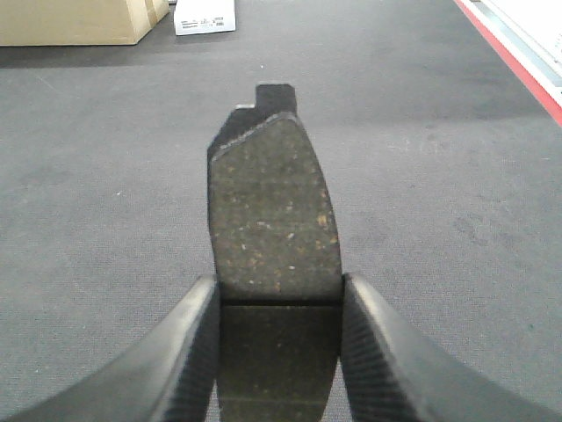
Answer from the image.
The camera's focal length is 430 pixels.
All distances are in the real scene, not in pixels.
how far between the point at column 452, row 243 and the point at column 25, row 387

~16.7 inches

How much further from the camera does the point at column 179, row 178 appear to be than the point at column 25, row 387?

8.5 inches, approximately.

Could you estimate how far the point at column 394, row 325 is from the camera?

It's about 3.5 inches away.

Does the camera see the point at column 22, row 82 from a shorter distance than the point at column 433, row 285?

no

What depth would a depth sensor at the camera report for the point at column 414, row 251?

Roughly 18.0 inches.

So how far away from us is the point at column 452, row 243 in this picture?

I'd say 18.3 inches.

Please give distance of the point at column 22, row 82 from the point at column 394, row 325.

~38.2 inches

